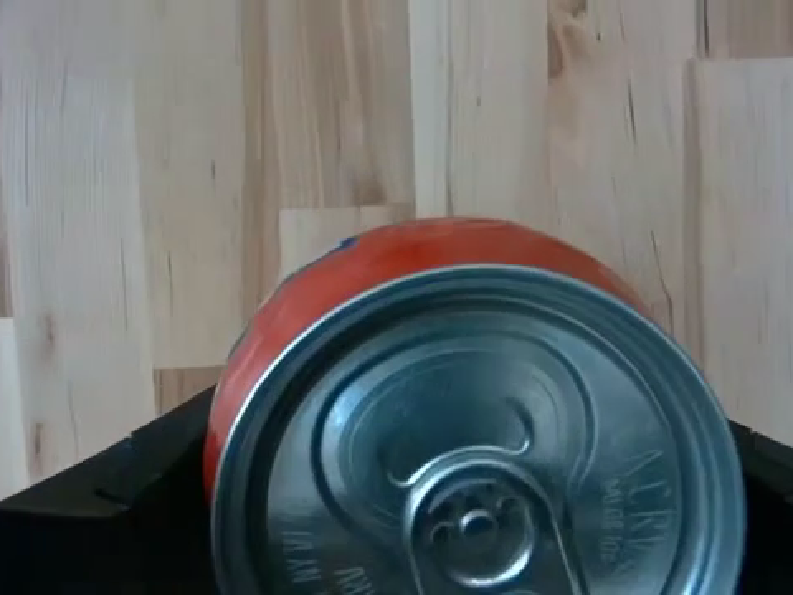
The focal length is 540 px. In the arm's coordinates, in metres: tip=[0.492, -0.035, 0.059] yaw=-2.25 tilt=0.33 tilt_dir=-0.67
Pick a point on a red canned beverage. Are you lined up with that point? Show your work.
Red canned beverage: pixel (470, 443)
Going straight down, the gripper lands at: (426, 395)
Gap right in the image ≈ 0.002 m
Gap up in the image ≈ 0.002 m
Image right, in the arm's axes = (cos(yaw), sin(yaw)) = (cos(-2.25), sin(-2.25)) = (-0.628, -0.778)
Image up, in the arm's axes = (-sin(yaw), cos(yaw)) = (0.778, -0.628)
Move = gap right * image right + gap up * image up = 0.002 * (-0.628, -0.778) + 0.002 * (0.778, -0.628) = (0.000, -0.003) m
Goal = tip + move = (0.492, -0.035) + (0.000, -0.003) = (0.492, -0.038) m
Distance to move = sqrt(0.000^2 + (-0.003)^2) = 0.003 m
Lined up (within 0.02 m)? 0.003 < 0.02, so yes
